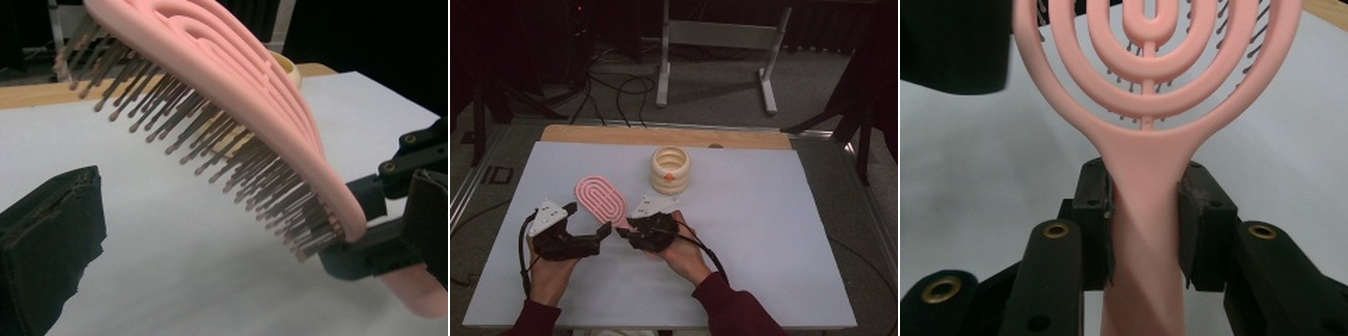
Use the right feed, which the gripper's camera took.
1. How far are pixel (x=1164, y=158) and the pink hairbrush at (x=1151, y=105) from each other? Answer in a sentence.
It's about 0.5 inches.
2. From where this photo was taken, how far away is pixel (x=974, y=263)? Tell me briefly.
Around 7.4 inches.
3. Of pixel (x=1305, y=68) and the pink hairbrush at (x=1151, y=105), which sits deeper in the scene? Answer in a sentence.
Pixel (x=1305, y=68) is farther.
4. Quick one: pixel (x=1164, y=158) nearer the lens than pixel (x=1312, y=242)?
Yes
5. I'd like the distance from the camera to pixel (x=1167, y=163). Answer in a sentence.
Its depth is about 2.9 inches.
